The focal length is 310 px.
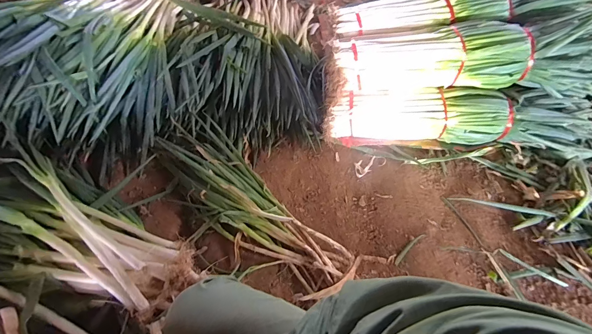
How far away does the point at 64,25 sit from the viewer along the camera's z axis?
1116mm

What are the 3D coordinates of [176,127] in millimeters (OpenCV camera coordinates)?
(-460, -154, 1191)

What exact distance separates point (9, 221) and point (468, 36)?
156.3 cm

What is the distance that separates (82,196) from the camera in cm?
100.8

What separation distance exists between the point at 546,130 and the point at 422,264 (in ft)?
2.258

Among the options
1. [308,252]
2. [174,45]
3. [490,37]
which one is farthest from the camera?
[174,45]

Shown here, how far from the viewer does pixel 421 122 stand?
1.216 meters

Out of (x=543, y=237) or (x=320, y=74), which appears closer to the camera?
(x=543, y=237)

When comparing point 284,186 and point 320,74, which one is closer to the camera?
point 284,186

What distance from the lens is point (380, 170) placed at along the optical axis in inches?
47.22

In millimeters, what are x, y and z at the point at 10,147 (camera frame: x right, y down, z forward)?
(-912, -62, 986)

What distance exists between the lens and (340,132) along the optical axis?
1238mm

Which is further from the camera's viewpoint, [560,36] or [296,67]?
[296,67]

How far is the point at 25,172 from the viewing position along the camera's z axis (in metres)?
0.917

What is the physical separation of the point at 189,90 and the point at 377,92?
0.717m

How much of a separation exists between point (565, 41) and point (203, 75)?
1.276 metres

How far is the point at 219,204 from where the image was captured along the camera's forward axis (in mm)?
1030

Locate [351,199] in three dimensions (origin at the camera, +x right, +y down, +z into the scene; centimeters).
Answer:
(20.4, 12.2, 114.4)

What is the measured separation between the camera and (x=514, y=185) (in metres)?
1.154

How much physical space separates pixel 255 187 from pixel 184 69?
1.760 feet

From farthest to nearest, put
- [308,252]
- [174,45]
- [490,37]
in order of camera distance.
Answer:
1. [174,45]
2. [490,37]
3. [308,252]

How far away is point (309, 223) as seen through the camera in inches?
42.43

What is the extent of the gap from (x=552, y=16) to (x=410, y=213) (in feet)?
2.857
